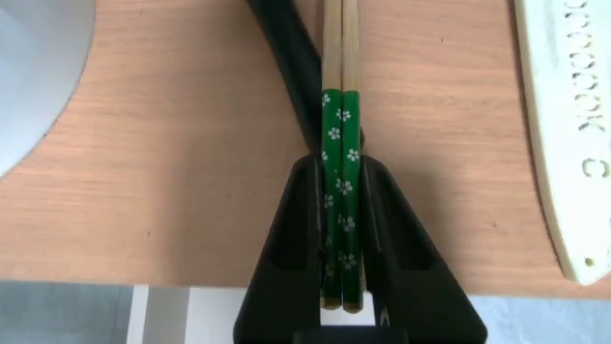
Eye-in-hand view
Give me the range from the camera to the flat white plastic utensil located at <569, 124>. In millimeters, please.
142 millimetres.

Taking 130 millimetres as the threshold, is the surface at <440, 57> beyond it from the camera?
Yes.

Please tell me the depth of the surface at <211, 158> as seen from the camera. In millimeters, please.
149 millimetres.

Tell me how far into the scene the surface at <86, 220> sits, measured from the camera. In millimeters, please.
142 millimetres.

